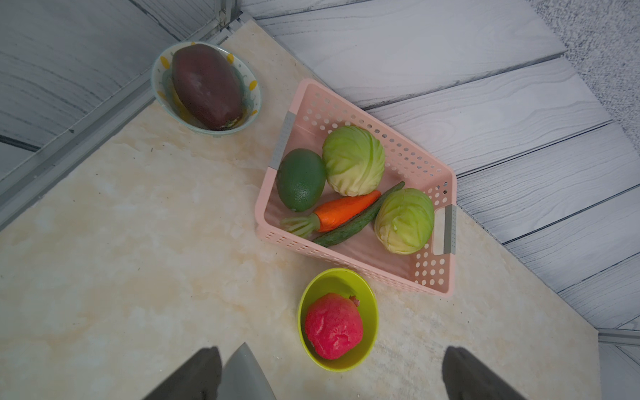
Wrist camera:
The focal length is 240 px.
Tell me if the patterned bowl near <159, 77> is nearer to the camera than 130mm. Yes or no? No
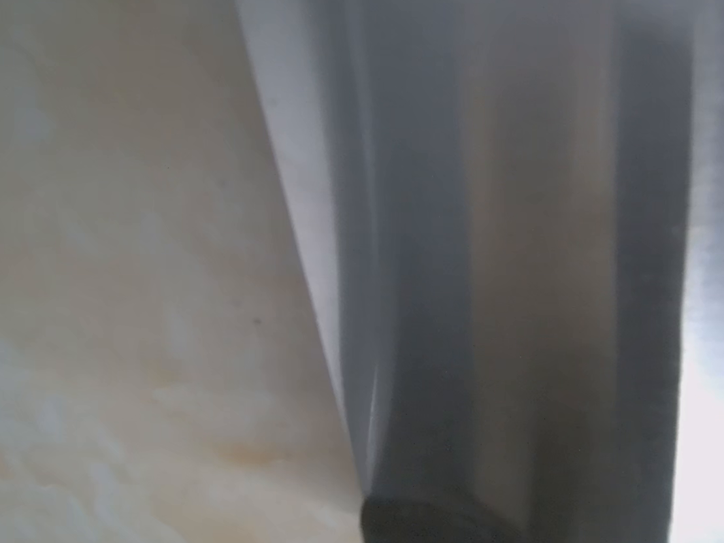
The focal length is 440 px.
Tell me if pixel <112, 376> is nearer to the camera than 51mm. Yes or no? No
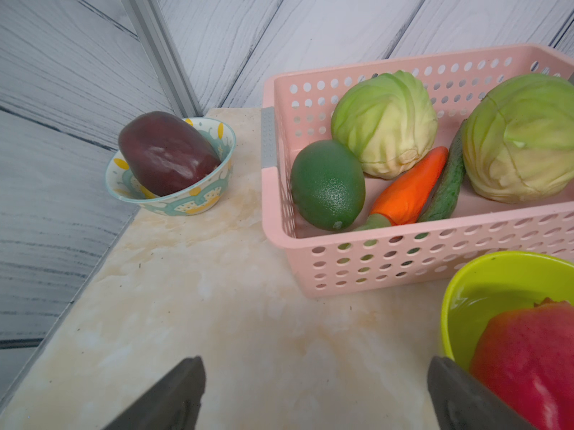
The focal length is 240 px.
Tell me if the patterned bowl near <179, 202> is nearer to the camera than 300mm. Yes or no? Yes
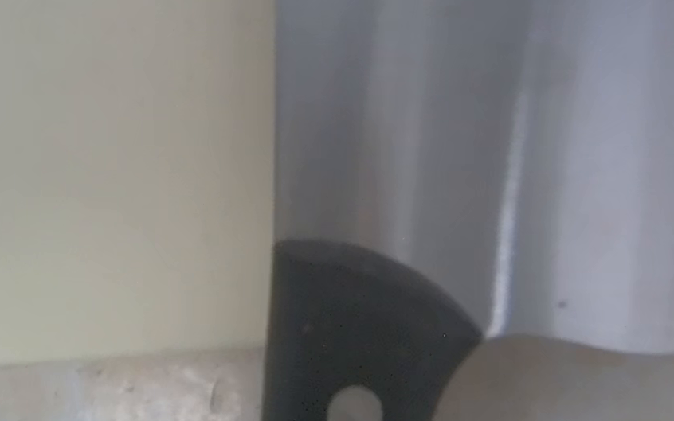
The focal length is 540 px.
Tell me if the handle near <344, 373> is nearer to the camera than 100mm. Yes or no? Yes
